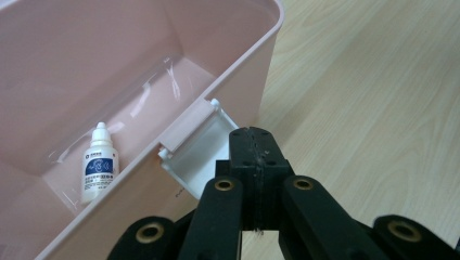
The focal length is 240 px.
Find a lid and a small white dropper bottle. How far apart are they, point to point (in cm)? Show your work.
Lid: pixel (193, 139), depth ≈ 12.4 cm
Small white dropper bottle: pixel (101, 170), depth ≈ 20.6 cm
Difference across the image ≈ 9.9 cm
Depth difference = 20.6 - 12.4 = 8.2 cm
Straight-line distance = √(difference across the image² + depth difference²) = √(9.9² + 8.2²) = 12.9 cm
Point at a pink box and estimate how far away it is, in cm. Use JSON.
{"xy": [125, 63], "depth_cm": 25.9}
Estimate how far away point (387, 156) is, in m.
0.244
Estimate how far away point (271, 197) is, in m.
0.080
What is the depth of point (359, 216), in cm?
21.8
